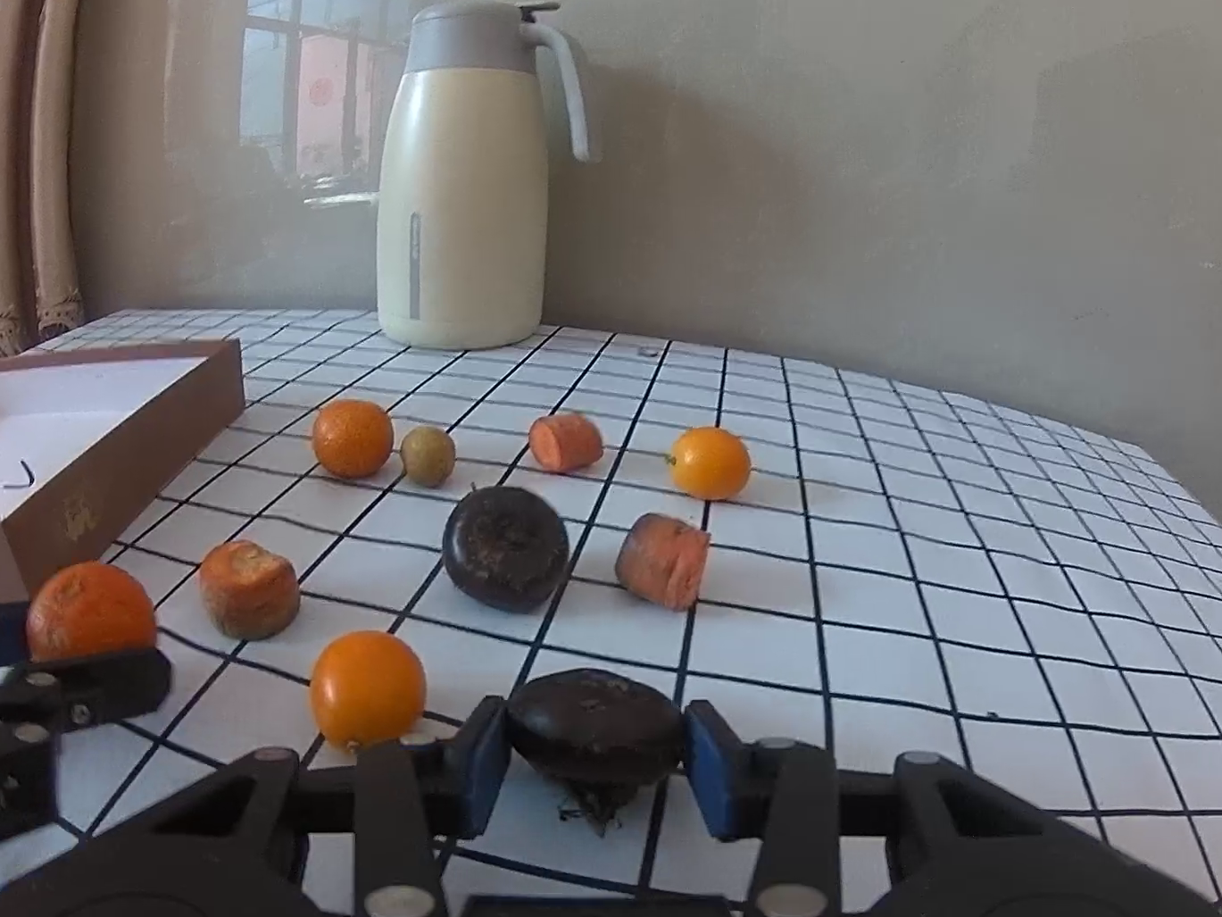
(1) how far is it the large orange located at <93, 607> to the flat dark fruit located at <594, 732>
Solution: 0.141m
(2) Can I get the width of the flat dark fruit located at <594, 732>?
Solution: 0.034m
